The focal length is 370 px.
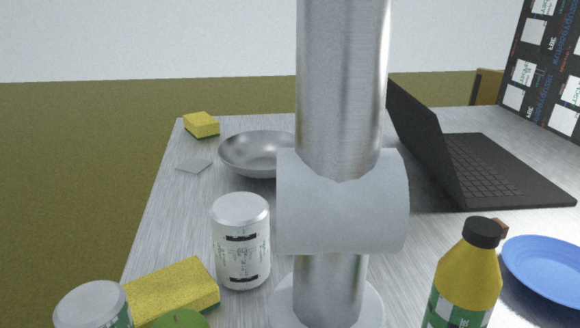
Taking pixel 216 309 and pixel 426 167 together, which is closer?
pixel 216 309

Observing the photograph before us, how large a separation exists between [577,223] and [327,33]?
60.0 cm

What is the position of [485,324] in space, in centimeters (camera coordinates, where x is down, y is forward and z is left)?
(14.8, 34.0, -17.9)

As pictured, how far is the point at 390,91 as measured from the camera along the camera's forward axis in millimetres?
739

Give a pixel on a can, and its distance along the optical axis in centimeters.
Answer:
[241, 240], 44.0 centimeters

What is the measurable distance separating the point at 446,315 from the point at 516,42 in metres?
1.020

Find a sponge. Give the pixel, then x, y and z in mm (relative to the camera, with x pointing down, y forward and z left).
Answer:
(172,291), at (151, 439, 140)

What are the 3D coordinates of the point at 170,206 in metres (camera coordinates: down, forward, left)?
(0.075, 0.650, 0.209)

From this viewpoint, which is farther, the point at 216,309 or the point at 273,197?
the point at 273,197

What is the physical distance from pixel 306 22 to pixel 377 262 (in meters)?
0.369

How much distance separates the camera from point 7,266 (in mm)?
1798

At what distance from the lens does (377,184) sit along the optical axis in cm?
30.9

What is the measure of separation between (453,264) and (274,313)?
0.195 m

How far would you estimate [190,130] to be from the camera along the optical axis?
92.3 cm

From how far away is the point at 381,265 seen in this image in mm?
526

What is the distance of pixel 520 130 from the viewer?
0.977 meters

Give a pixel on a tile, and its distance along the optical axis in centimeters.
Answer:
(193, 165), 77.7 centimeters

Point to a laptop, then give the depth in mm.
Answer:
(472,162), 787 mm

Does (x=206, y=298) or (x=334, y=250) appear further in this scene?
(x=206, y=298)

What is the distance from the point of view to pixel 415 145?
0.768m

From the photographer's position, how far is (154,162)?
109.47 inches
